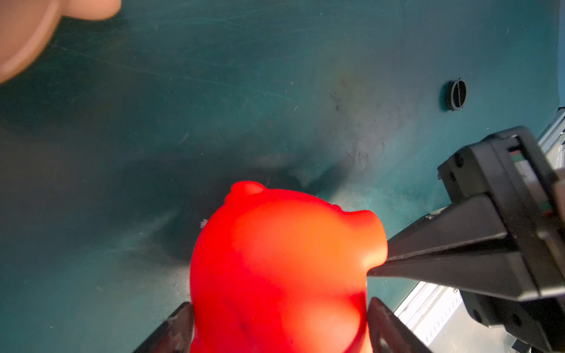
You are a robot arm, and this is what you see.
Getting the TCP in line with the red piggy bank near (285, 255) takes 0.2 cm to the right and 2.0 cm up.
